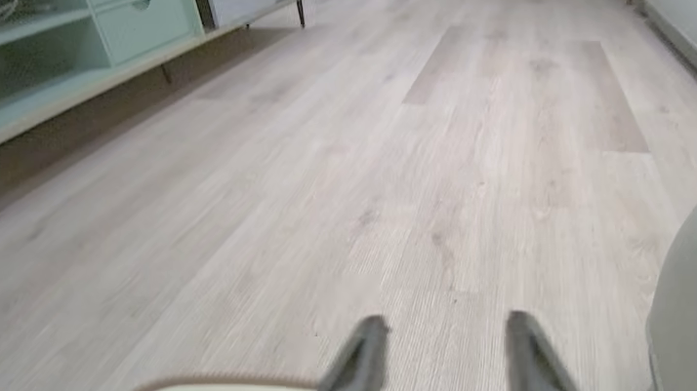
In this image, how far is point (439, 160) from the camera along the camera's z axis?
50.24 inches

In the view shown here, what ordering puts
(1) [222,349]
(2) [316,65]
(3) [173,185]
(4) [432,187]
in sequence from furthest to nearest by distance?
(2) [316,65], (3) [173,185], (4) [432,187], (1) [222,349]

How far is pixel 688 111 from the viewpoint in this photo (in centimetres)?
137.9

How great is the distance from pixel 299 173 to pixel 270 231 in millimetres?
267

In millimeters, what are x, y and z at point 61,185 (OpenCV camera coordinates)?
(-728, -18, 1416)

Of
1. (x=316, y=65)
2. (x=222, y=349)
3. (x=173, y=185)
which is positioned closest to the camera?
(x=222, y=349)

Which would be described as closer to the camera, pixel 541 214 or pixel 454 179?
pixel 541 214

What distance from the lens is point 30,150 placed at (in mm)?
1668

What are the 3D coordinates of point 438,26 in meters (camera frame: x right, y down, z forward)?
(0.489, -0.900, 2.679)

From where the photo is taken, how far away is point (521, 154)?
1254 mm

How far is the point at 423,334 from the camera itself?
29.20 inches

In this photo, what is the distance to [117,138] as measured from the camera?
1.662m

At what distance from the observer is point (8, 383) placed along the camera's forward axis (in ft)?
2.618

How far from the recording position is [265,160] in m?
1.394

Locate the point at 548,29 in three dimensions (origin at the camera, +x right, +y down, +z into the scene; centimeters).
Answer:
(101.9, -85.4, 246.0)

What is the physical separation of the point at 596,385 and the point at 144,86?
6.621ft

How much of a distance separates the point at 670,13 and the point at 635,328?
1.825 m

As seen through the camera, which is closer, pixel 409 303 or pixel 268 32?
pixel 409 303

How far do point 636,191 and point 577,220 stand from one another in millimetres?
200

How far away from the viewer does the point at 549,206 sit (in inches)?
40.05

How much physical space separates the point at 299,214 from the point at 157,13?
1000mm

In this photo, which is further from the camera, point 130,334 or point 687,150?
point 687,150

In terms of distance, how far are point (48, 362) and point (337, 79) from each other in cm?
141.7
